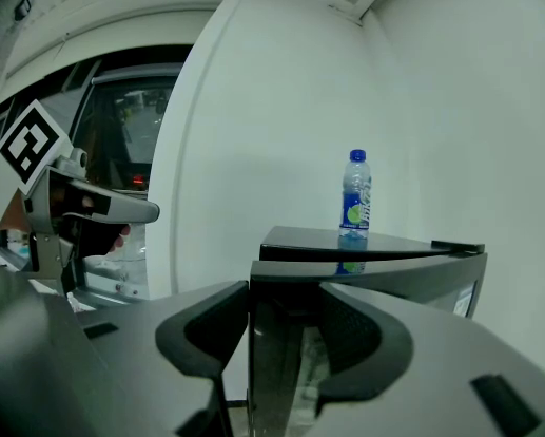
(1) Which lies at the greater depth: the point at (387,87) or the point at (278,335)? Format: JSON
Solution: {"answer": "point at (387,87)"}
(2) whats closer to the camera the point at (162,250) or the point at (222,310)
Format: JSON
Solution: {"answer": "point at (222,310)"}
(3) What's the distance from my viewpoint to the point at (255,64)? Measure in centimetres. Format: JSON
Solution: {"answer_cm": 52.1}
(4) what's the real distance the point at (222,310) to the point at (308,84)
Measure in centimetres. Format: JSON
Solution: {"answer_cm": 82.7}
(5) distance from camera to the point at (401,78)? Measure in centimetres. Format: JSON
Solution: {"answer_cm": 50.1}
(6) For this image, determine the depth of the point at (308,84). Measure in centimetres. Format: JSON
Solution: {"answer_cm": 56.4}
